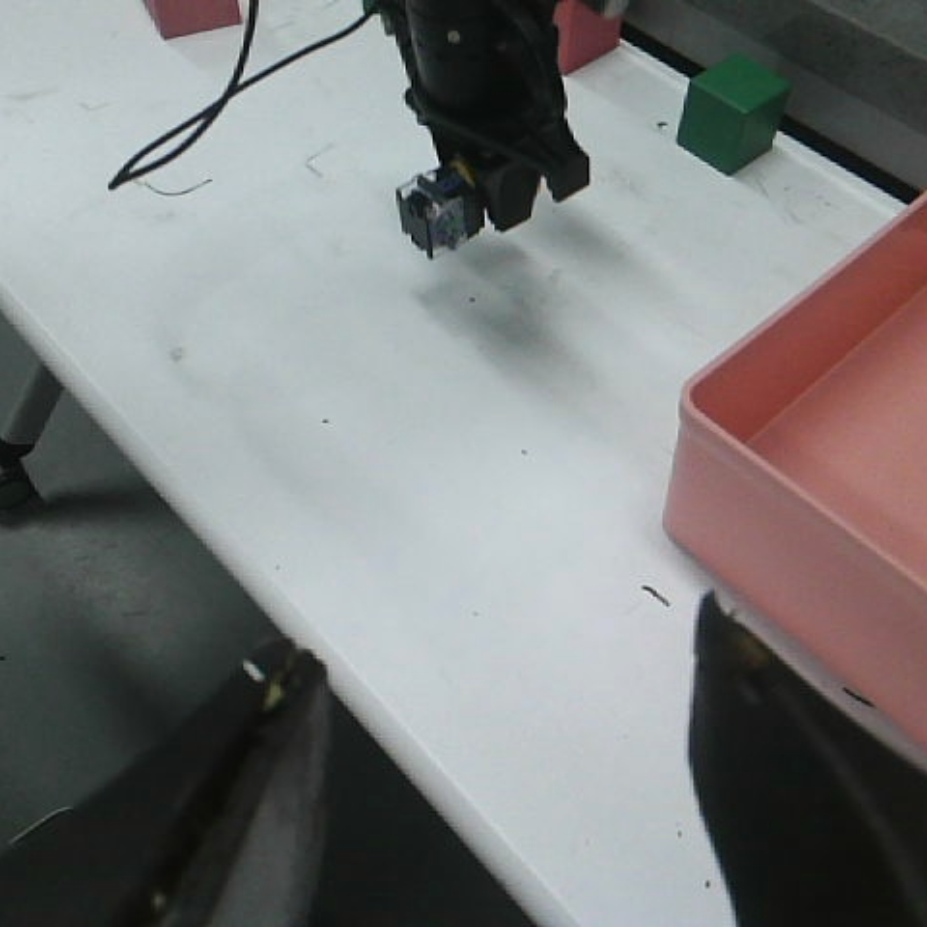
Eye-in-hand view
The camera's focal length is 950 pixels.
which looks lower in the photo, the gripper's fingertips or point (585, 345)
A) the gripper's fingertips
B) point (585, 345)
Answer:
A
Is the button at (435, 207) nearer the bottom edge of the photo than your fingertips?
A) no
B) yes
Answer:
A
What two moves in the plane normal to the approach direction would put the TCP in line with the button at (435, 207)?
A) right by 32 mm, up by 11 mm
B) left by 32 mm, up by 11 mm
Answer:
B
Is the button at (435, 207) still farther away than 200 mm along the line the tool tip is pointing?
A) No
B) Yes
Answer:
B
